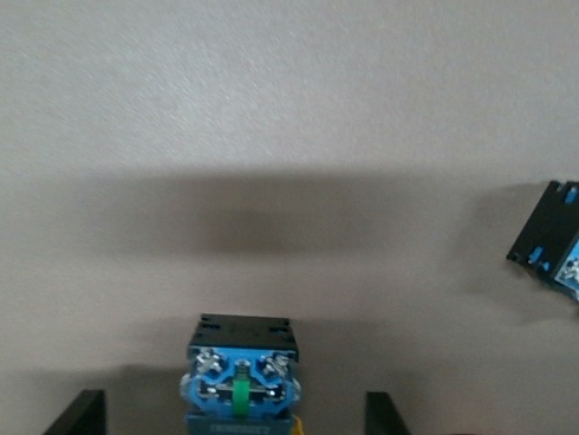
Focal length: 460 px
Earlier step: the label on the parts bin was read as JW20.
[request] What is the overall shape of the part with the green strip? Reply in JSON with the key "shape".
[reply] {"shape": "blocky, roughly rectangular"}
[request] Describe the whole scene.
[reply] A plain greyish surface fills most of the view, with soft dark shadows across it. A black and blue part with a green strip sits near the bottom between two dark gripper fingers. Another black and blue part is partly cut off at the right edge.
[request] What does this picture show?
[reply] It shows two small black and blue blocky parts on a plain grey surface, with the dark tips of a gripper at the bottom edge.
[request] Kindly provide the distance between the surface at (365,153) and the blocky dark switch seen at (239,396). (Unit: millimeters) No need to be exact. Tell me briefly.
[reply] Looks like 91 millimeters.
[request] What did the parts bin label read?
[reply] JW20
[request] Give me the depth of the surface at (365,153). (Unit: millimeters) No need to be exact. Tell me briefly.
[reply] It's about 160 millimeters away.
